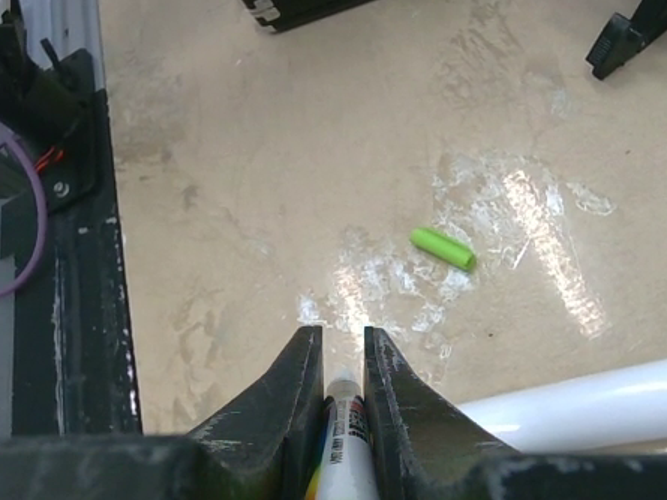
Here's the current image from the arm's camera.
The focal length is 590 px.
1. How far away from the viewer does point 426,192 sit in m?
About 0.389 meters
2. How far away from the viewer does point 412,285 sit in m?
About 0.364 meters
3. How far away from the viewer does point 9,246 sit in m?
About 0.541 meters
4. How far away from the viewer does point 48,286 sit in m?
About 0.495 meters
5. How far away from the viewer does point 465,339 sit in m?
About 0.336 meters
